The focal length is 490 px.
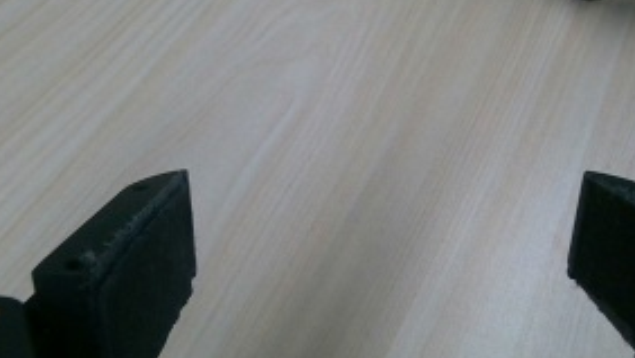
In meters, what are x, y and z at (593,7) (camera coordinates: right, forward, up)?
(0.145, 0.246, 0.090)

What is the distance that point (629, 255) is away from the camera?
0.08m

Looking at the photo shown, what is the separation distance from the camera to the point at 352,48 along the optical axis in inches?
8.92

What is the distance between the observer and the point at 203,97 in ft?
0.69

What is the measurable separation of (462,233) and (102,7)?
0.19 meters

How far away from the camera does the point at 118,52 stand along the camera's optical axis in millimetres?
217

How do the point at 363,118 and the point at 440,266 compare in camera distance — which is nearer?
the point at 440,266

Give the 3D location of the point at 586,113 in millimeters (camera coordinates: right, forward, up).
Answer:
(126, 221, 31)

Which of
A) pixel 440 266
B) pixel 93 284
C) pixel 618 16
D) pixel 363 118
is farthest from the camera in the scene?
pixel 618 16

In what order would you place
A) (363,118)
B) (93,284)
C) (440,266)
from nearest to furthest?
(93,284), (440,266), (363,118)

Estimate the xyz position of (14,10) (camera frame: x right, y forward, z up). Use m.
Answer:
(-0.135, 0.222, 0.076)

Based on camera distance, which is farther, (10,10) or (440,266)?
(10,10)

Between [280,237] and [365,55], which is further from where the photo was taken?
[365,55]

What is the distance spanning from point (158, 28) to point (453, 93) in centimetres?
13.8

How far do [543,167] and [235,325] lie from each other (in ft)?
0.47

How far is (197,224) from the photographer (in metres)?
0.19

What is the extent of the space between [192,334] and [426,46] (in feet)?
0.53

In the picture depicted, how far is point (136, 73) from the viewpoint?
0.700 ft

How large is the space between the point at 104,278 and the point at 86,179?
14.3 centimetres

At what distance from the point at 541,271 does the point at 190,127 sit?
0.15m

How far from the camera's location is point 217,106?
0.21 m

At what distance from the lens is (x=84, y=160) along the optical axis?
0.647 feet

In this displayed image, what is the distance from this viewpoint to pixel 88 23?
22.2 centimetres
